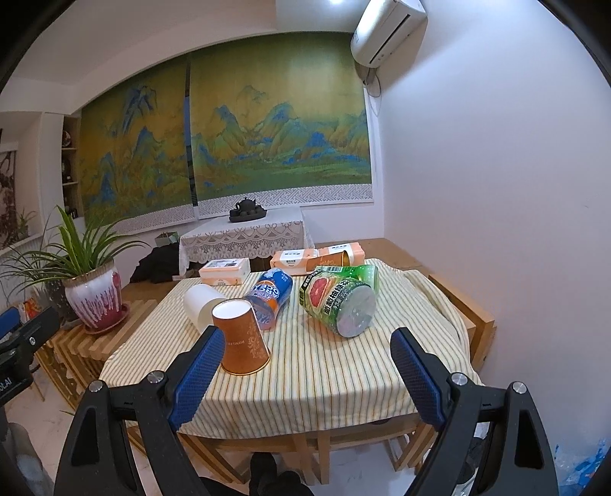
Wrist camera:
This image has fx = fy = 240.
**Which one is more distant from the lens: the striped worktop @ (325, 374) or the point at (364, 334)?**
The point at (364, 334) is further away.

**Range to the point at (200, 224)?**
I'd estimate 1.82 metres.

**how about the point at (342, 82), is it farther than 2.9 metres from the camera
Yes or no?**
no

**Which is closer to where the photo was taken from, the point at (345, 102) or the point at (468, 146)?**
The point at (468, 146) is nearer.

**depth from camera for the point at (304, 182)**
Maybe 1.79 metres.

